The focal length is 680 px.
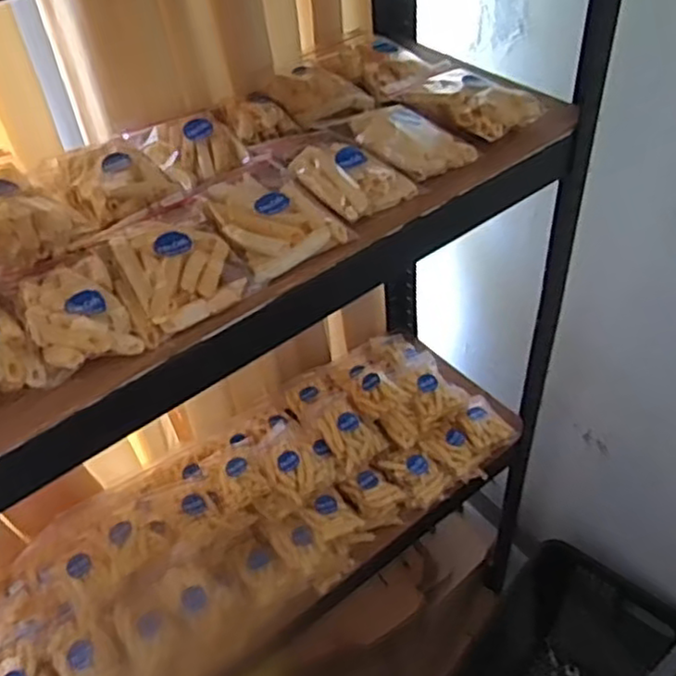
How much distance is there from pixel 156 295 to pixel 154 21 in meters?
0.315

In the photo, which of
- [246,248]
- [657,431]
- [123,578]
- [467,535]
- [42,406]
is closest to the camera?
[42,406]

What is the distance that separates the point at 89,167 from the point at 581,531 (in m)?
1.037

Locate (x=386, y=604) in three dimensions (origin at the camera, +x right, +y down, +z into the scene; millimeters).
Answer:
(90, 495, 1270)

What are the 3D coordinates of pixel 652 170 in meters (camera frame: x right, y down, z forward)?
(0.387, -0.206, 0.840)

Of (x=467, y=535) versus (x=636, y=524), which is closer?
(x=636, y=524)

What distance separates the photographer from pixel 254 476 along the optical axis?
0.873m

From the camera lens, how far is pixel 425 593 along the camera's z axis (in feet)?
4.257

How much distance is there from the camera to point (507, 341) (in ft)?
3.946

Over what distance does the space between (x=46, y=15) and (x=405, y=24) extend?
393mm

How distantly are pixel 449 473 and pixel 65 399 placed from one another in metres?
0.600

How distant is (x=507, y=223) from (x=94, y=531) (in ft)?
2.378

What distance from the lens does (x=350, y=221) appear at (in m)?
0.562

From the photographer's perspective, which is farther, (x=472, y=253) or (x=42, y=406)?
(x=472, y=253)

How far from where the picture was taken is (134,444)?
1.057 metres

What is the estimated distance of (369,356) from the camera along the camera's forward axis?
1.076 meters

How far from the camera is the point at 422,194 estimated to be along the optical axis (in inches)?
23.53

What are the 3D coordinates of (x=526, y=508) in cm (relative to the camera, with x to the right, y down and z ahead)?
(38.5, 34.9, 139.3)

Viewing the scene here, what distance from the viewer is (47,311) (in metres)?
0.490

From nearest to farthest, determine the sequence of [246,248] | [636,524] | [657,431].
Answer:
[246,248]
[657,431]
[636,524]

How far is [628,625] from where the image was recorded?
124.4 cm

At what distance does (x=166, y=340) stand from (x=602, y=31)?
1.553 ft

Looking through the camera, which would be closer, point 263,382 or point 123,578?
point 123,578
